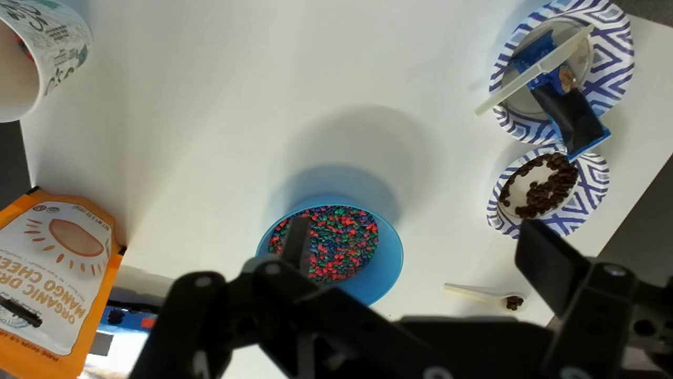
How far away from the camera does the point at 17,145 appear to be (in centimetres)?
41.9

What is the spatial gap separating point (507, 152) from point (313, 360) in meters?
0.436

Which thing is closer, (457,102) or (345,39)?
(345,39)

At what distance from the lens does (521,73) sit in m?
0.392

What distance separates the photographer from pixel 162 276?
0.529 metres

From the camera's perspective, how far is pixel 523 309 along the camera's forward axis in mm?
619

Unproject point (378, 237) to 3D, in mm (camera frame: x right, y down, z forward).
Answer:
(49, 60, 494)

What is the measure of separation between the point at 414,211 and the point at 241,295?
1.360 feet

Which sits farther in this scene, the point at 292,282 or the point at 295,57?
the point at 295,57

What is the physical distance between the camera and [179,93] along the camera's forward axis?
40.3cm

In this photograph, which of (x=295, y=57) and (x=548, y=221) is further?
(x=548, y=221)

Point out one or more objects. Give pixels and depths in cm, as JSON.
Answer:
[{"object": "packet", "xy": [49, 273], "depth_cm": 36.9}]

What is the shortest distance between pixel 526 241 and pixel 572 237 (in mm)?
470

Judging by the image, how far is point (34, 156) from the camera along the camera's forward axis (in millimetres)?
426

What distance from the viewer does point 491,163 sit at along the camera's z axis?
477 mm

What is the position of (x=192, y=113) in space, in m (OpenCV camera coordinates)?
(-0.159, -0.083, 0.416)

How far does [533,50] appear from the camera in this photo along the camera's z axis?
0.392 metres

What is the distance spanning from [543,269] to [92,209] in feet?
1.588
